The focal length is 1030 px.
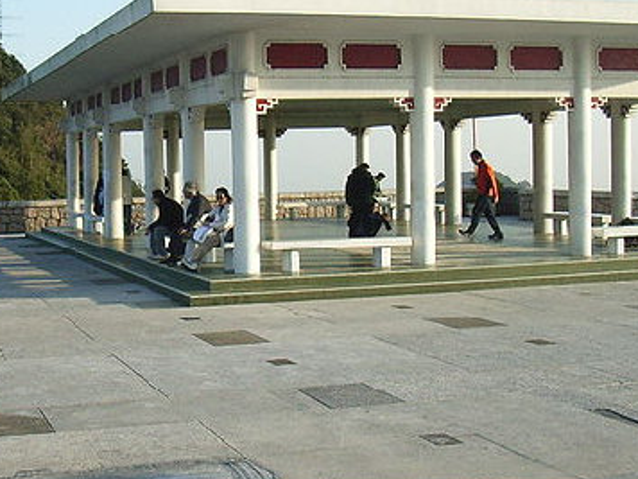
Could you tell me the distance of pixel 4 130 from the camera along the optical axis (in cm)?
5350

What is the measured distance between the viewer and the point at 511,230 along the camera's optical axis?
23.0m

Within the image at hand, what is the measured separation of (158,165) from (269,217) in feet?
27.9

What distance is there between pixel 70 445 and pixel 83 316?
5.66 metres

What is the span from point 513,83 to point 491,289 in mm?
3143

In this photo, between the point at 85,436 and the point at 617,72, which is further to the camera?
the point at 617,72

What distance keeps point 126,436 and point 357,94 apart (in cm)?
821

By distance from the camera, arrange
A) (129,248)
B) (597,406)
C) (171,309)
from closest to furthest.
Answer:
(597,406), (171,309), (129,248)

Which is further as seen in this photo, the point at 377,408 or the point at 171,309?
the point at 171,309

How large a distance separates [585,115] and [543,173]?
5370mm

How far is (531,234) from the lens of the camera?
70.8ft

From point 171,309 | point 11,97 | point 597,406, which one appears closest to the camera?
point 597,406

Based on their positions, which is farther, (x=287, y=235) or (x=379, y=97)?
(x=287, y=235)

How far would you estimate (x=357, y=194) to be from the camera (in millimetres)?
17083

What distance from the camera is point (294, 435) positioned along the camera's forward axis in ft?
23.4

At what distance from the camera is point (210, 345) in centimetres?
1035

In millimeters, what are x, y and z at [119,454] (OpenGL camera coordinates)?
(-1276, -1374, -6568)

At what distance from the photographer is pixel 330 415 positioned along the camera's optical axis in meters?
7.66

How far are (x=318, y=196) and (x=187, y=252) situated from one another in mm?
17166

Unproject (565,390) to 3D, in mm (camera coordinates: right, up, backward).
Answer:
(1912, -1173, -8519)

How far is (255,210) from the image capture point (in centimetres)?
1393

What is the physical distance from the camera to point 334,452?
6729 mm

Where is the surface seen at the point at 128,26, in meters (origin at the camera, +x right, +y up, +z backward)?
(-2.39, 2.69, -12.70)
